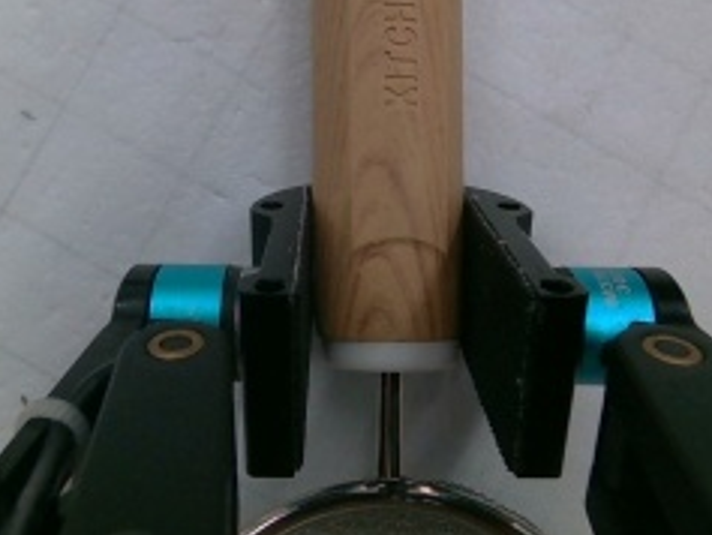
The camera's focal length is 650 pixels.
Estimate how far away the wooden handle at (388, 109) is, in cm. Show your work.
Real span ≈ 1.9 cm
Endpoints: (316, 109), (461, 109)
Apparent span = 461 − 316 = 145 px
Distance = focal length × real span / apparent span = 650 × 1.9 / 145 = 8.5 cm
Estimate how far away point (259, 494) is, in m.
0.107
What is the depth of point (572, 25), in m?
0.114
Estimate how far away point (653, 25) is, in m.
0.114
